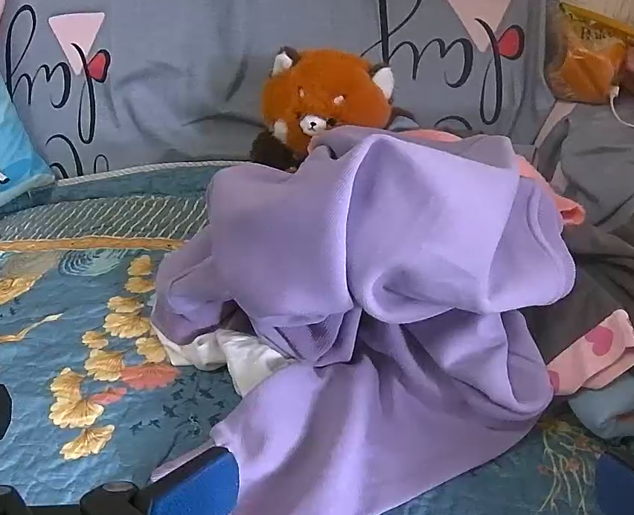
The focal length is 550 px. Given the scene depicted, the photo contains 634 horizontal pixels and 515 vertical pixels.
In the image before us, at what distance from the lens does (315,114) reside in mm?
610

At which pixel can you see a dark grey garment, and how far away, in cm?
(619,273), 39.8 cm

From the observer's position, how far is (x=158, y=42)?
2.481 feet

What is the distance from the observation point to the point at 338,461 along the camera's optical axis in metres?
0.358

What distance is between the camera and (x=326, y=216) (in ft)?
0.969

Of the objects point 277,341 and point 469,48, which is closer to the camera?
point 277,341

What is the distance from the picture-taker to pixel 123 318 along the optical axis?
20.87 inches

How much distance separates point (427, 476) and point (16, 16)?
0.899 m

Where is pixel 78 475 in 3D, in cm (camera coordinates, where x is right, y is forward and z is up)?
(-19.1, 37.5, -15.8)

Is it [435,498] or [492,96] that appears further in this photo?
[492,96]

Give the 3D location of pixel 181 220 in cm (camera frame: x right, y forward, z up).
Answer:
(-17.6, 70.1, 5.0)

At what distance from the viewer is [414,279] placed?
0.310 metres

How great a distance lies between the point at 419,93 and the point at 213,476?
730mm

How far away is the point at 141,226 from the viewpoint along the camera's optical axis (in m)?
0.689

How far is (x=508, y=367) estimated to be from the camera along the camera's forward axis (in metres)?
0.367

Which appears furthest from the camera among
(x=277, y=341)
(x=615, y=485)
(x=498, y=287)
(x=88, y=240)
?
(x=88, y=240)

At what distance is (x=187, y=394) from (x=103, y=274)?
226mm

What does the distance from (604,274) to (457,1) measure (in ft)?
1.619

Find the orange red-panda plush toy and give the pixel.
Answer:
(329,100)
